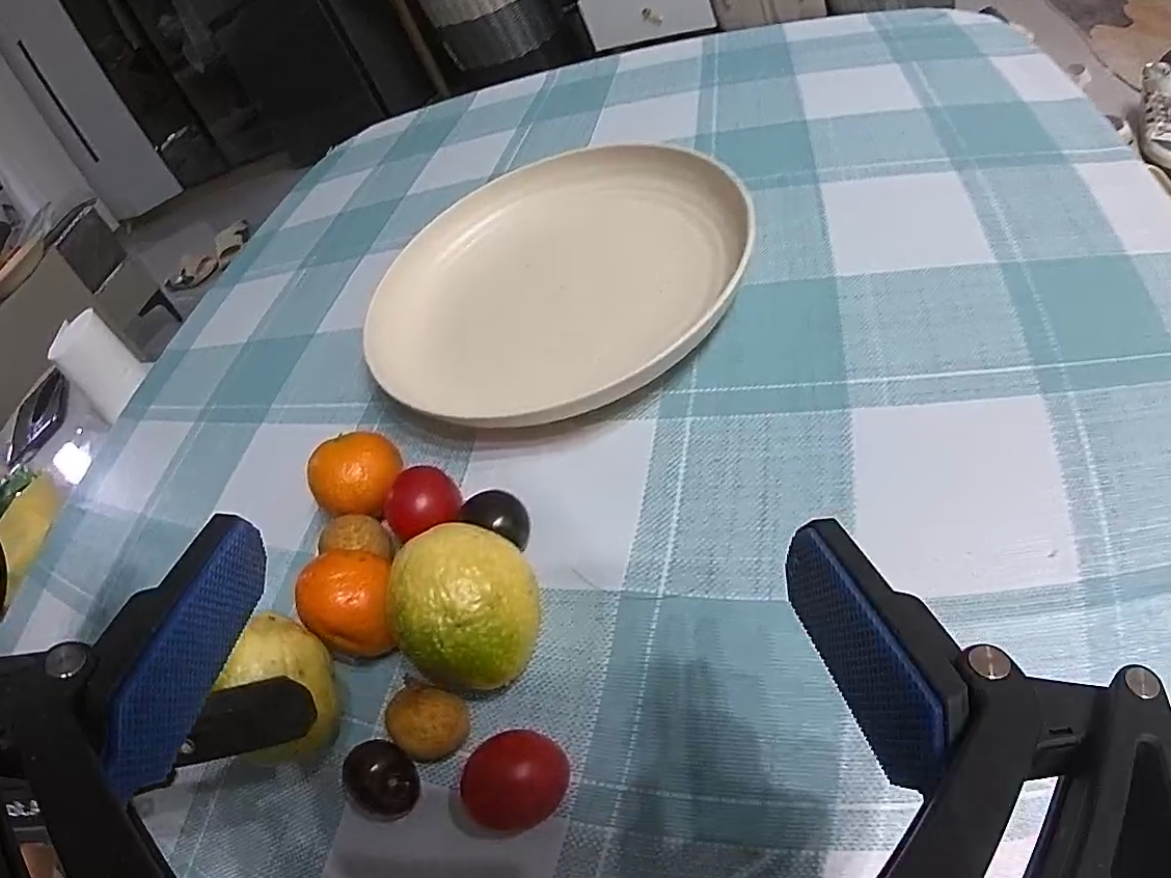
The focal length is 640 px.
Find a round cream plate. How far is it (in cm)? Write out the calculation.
Position in the image: (589, 268)
Opposite edges: (376, 379), (747, 194)
Size in the image = sqrt((747 - 376)^2 + (379 - 194)^2) = 415 px
Real size ≈ 18.0 cm
Distance = focal length * real size / size in the image = 640 * 18.0 / 415 = 27.8 cm
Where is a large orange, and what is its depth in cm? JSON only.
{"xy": [341, 592], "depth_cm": 18.5}
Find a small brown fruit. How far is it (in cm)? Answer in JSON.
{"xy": [428, 722], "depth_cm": 15.5}
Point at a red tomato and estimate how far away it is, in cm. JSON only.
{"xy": [514, 784], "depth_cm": 13.0}
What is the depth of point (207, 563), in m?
0.086
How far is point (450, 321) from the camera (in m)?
0.301
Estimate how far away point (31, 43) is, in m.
1.770
